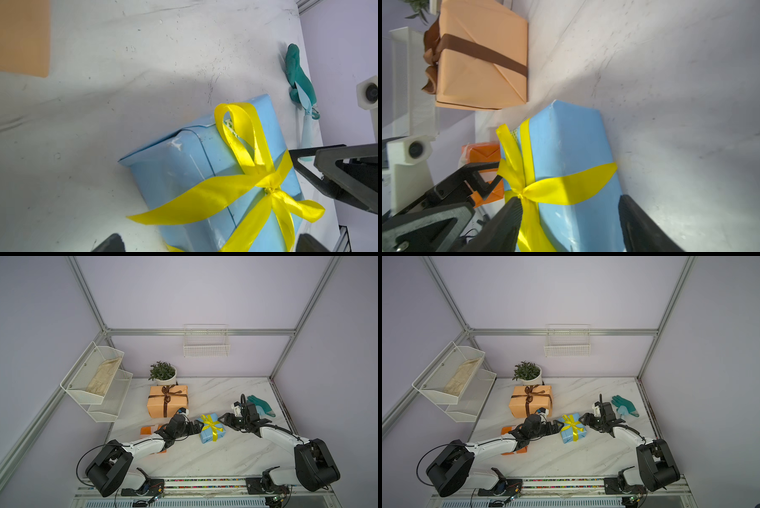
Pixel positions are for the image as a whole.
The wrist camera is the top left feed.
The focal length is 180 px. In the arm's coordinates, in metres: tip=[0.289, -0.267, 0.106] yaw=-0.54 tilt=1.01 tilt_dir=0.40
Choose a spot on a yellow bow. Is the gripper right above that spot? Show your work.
Yellow bow: at (270, 184)
Where the gripper would land: (145, 226)
Gap right in the image: about 0.067 m
Gap up in the image: about 0.032 m
Image right, in the arm's axes = (cos(yaw), sin(yaw)) = (cos(-0.54), sin(-0.54)) = (0.858, -0.514)
Image up, in the arm's axes = (-sin(yaw), cos(yaw)) = (0.514, 0.858)
Move = gap right * image right + gap up * image up = 0.067 * (0.858, -0.514) + 0.032 * (0.514, 0.858) = (0.074, -0.007) m
Target = tip + move = (0.289, -0.267) + (0.074, -0.007) = (0.363, -0.274) m
Distance to move = sqrt(0.074^2 + (-0.007)^2) = 0.074 m
Lined up (within 0.02 m)? 0.074 >= 0.02, so no
